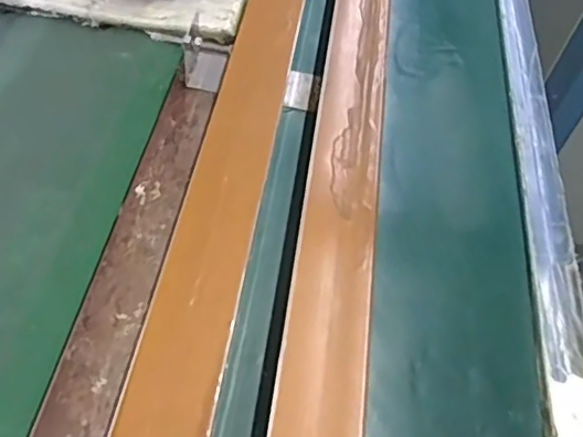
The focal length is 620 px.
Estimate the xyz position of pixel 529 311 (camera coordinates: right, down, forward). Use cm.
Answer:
(16.6, 6.4, 44.4)

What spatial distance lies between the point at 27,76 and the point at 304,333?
1.164 ft

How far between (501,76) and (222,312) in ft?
1.283

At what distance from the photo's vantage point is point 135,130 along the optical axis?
512mm

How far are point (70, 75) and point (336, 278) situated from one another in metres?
0.322

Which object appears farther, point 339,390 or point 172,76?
point 172,76

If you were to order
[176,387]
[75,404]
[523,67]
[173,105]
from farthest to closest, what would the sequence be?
[523,67] → [173,105] → [75,404] → [176,387]

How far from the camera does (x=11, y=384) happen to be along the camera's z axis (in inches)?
14.97

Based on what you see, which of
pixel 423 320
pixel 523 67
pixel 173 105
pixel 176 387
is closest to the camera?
pixel 176 387

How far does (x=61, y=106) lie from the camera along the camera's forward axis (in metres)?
0.525

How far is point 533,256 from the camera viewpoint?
1.532 feet

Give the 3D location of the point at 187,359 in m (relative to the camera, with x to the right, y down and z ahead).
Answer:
(-0.056, 0.075, 0.345)

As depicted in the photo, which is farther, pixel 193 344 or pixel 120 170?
pixel 120 170

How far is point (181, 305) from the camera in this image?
1.198 feet

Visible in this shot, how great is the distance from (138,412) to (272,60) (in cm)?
29.6

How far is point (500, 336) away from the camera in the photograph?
1.439 ft

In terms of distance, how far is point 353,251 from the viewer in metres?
0.400

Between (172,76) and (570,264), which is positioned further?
(172,76)

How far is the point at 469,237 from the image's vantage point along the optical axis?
19.66 inches

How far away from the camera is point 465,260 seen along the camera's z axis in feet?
1.585

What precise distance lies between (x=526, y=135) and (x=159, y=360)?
0.371m

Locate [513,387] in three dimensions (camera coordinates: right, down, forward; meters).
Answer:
(0.144, 0.108, 0.415)

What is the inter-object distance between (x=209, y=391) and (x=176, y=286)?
67 millimetres
